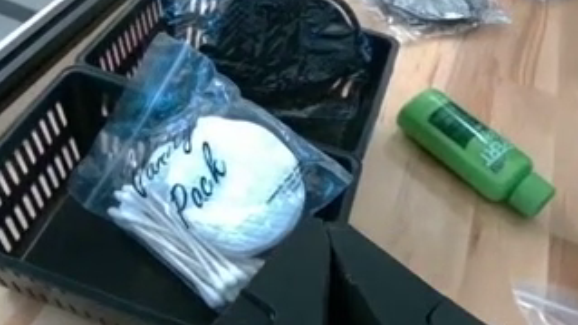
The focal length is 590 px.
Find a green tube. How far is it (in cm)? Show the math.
Position in the image: (459, 140)
Edge pixels: (412, 101), (542, 206)
Span in the image = √((542 - 412)² + (206 - 101)²) = 167 px
Real span ≈ 9.8 cm
Distance from the camera = focal length × real span / span in the image = 590 × 9.8 / 167 = 34.6 cm
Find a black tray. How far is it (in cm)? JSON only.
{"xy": [49, 249], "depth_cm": 29.0}
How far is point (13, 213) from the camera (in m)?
0.28
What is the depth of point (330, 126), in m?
0.37
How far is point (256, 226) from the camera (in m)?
0.24
